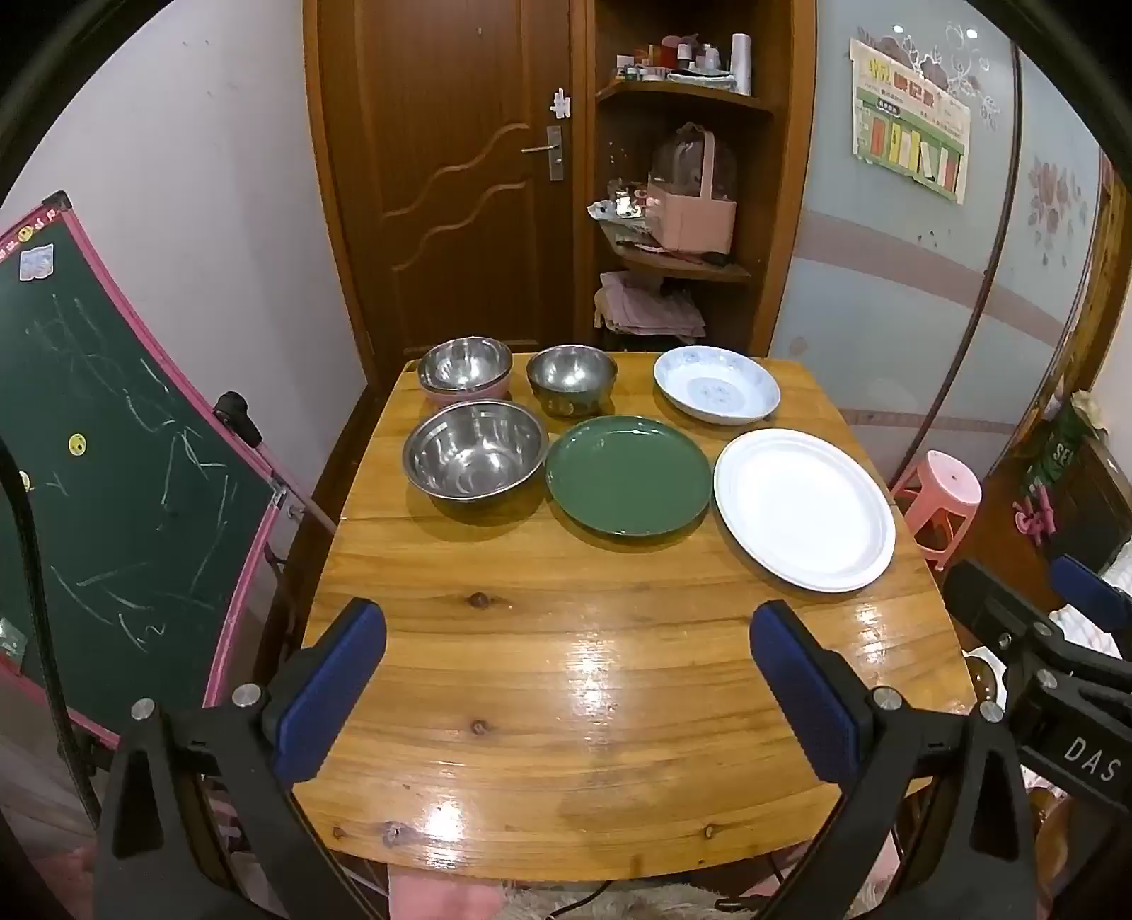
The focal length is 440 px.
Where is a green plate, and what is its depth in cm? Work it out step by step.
Position in the image: (627, 474)
Edges: (546, 478), (712, 478)
Apparent size = 712 − 546 = 166 px
Real size ≈ 17.7 cm
Depth = focal length × real size / apparent size = 440 × 17.7 / 166 = 46.9 cm
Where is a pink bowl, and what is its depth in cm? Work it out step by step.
Position in the image: (465, 368)
Edges: (418, 377), (512, 363)
Apparent size = √((512 − 418)² + (377 − 363)²) = 95 px
Real size ≈ 12.0 cm
Depth = focal length × real size / apparent size = 440 × 12.0 / 95 = 55.6 cm
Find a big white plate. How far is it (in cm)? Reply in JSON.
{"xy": [803, 507], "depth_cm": 43.5}
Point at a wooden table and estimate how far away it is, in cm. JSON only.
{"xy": [566, 708], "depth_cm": 30.4}
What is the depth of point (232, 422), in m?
0.536
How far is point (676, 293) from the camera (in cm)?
123.9
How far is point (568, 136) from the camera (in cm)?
104.4
